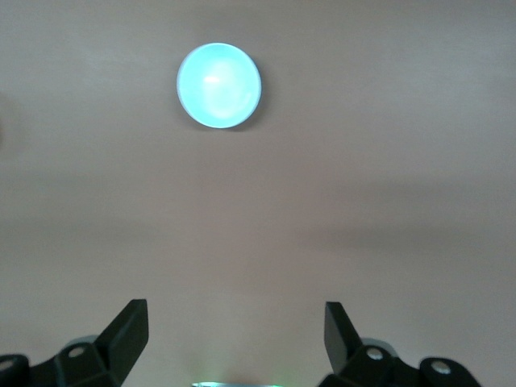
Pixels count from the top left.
Could you work out how far sideways the hand must move to line up with the blue bowl at column 219, row 82, in mm? No need to be exact. Answer in JSON. Count right as positive.
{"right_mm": -48}
At what distance from the camera does the blue bowl at column 219, row 82 appear, in mm? No need to be exact. Answer in JSON.
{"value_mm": 482}
Which way in the onboard image, up or down, gets the tool pointing at the blue bowl at column 219, row 82? Answer in JSON.
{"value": "up"}
